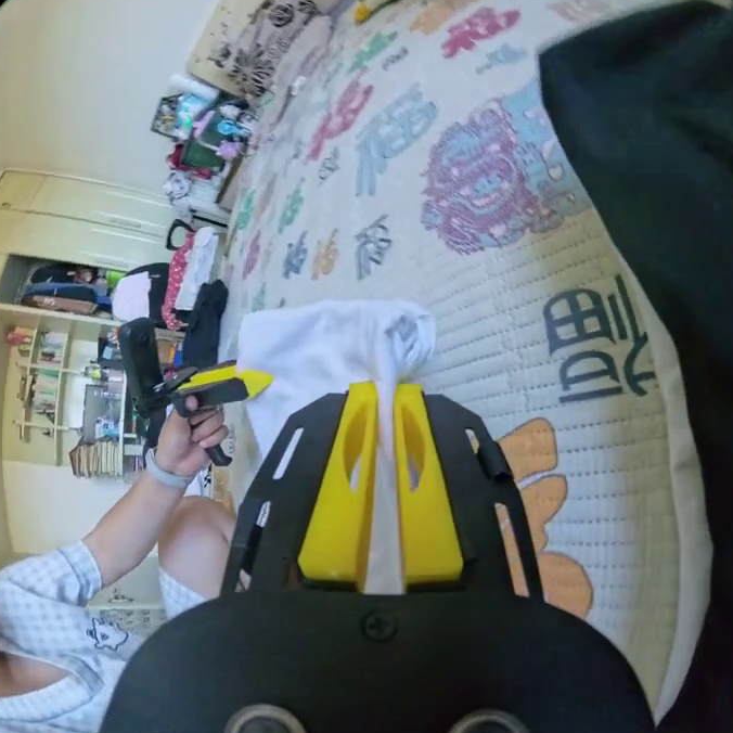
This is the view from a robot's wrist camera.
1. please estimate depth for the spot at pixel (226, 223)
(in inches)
71.6
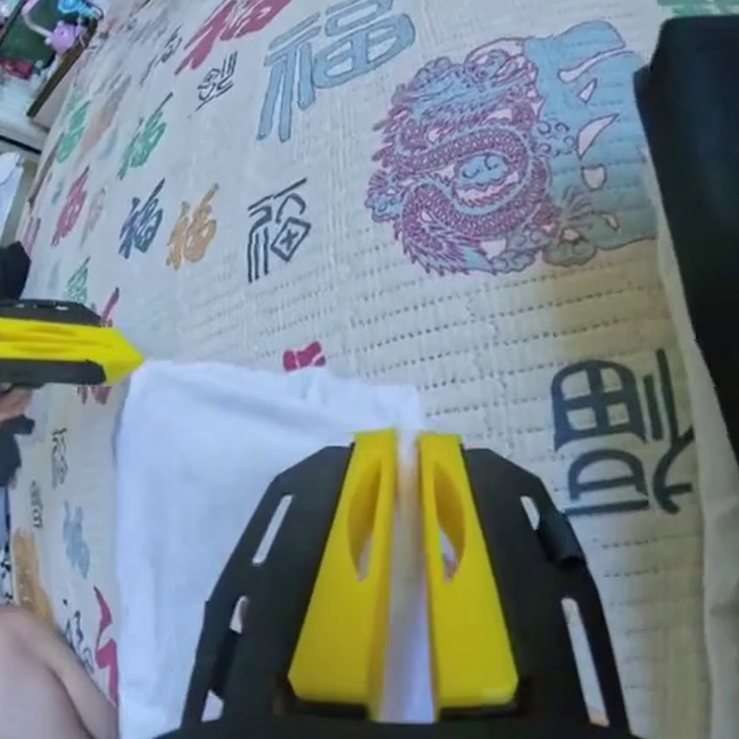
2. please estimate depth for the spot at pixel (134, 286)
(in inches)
12.7
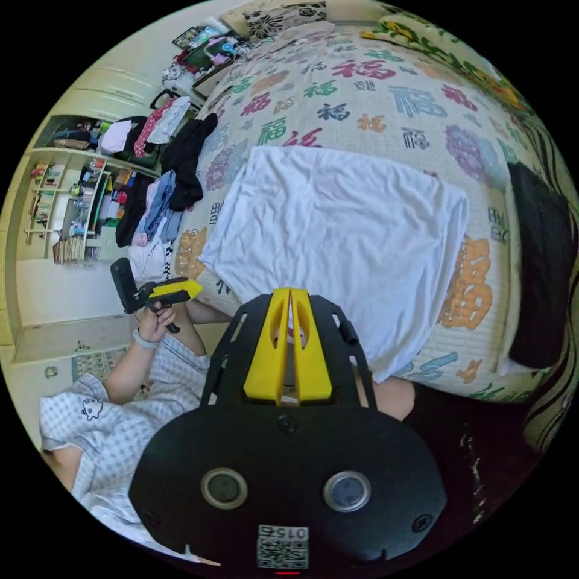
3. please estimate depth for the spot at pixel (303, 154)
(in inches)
10.4
